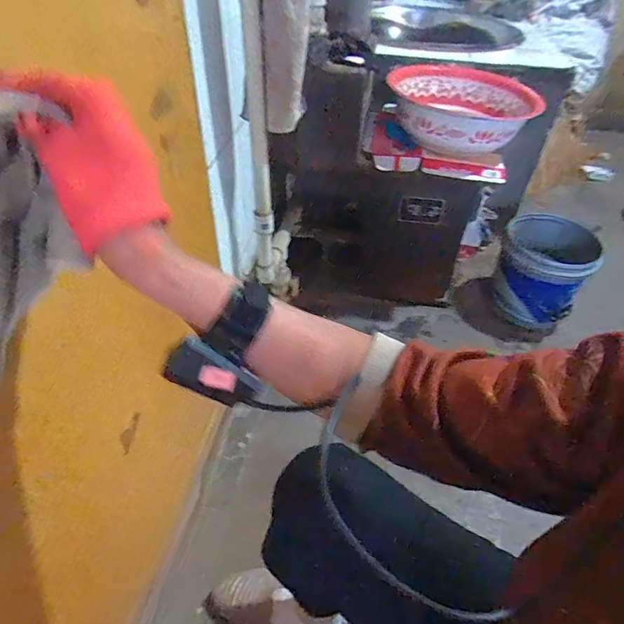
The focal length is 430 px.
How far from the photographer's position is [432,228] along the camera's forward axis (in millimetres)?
1292

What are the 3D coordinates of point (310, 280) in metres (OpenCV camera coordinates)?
(-0.007, -0.116, 1.608)

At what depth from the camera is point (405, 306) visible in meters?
1.381

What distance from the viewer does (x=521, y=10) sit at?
1886 millimetres

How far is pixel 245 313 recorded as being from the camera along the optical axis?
0.338 meters

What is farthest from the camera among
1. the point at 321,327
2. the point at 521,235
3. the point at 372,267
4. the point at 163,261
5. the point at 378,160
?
the point at 372,267

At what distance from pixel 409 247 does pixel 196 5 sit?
2.969 feet

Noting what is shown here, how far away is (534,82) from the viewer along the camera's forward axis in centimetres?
133.0

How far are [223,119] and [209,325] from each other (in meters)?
0.629

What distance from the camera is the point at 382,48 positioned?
128.3 cm

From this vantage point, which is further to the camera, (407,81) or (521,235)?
(521,235)

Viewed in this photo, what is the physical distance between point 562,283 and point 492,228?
0.430 metres

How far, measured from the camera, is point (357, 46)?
0.980m

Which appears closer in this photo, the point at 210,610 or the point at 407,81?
the point at 210,610

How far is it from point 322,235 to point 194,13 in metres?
0.828

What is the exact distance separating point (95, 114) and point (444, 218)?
110.6cm

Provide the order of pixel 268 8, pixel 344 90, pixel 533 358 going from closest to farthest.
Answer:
1. pixel 533 358
2. pixel 268 8
3. pixel 344 90

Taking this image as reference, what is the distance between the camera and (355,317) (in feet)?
4.322

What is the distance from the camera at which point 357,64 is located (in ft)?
3.206

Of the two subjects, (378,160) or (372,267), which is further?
(372,267)

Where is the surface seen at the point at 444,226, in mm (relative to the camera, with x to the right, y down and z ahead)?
(390, -251, 1278)

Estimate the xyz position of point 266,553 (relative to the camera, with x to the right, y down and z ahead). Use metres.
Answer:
(-0.069, 0.365, 0.654)

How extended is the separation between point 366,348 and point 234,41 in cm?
66.0
